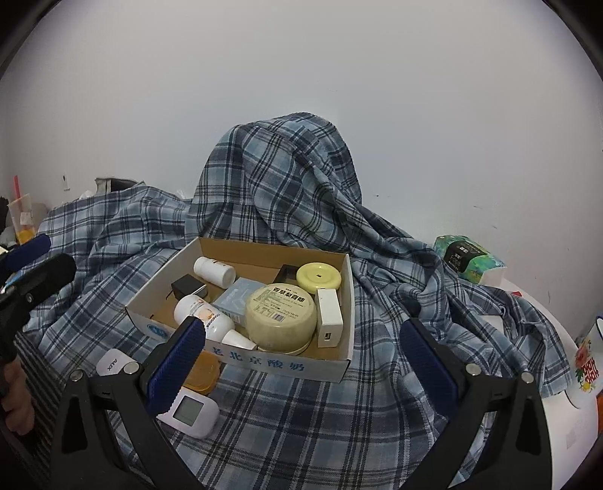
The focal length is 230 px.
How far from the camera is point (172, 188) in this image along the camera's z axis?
494mm

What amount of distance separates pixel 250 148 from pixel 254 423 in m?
0.319

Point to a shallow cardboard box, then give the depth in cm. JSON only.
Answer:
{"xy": [332, 368], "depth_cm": 17.8}

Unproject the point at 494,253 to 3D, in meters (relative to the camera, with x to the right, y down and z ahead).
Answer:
(0.503, 0.004, 0.444)

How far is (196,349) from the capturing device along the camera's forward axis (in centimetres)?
9.0

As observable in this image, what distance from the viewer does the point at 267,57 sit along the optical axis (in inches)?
13.18

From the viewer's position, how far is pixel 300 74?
348mm

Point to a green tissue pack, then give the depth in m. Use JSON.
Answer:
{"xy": [467, 258], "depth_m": 0.323}

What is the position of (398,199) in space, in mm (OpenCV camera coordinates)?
(201, -108, 439)

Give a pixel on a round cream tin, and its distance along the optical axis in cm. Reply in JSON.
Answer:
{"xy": [281, 315], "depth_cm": 20.5}

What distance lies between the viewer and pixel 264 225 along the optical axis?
1.154ft

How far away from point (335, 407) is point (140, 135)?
2.223 ft

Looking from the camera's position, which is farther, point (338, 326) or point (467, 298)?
point (467, 298)

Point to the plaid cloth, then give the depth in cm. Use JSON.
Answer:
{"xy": [286, 181], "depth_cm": 30.4}

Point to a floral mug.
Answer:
(588, 362)

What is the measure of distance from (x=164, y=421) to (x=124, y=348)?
11.8 cm

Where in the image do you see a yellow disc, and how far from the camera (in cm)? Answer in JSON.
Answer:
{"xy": [319, 278], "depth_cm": 29.0}

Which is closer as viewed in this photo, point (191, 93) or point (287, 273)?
point (287, 273)

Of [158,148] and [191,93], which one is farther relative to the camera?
[158,148]

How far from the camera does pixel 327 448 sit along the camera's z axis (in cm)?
13.3

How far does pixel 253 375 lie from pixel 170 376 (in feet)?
0.488

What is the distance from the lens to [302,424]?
0.153 metres

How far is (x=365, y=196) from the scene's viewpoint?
17.62 inches
